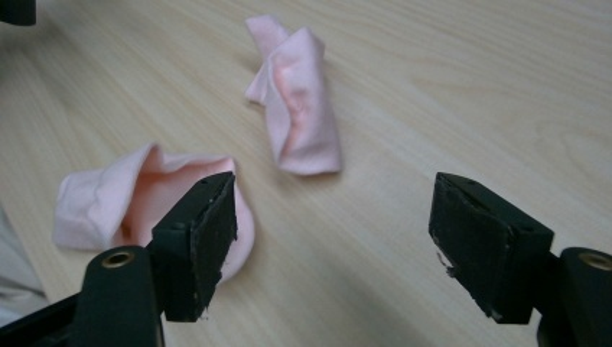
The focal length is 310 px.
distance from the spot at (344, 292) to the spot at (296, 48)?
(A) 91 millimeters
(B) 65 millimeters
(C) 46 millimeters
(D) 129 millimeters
(D) 129 millimeters
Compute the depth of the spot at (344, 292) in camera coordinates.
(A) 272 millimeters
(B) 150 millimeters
(B) 150 millimeters
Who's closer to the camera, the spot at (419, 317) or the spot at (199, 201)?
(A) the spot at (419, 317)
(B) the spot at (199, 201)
(B) the spot at (199, 201)
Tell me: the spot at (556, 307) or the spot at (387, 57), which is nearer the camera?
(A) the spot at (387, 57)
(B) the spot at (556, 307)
(B) the spot at (556, 307)
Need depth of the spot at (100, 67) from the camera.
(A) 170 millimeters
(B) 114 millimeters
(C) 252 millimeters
(C) 252 millimeters
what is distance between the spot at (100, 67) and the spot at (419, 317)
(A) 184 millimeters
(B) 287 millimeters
(B) 287 millimeters
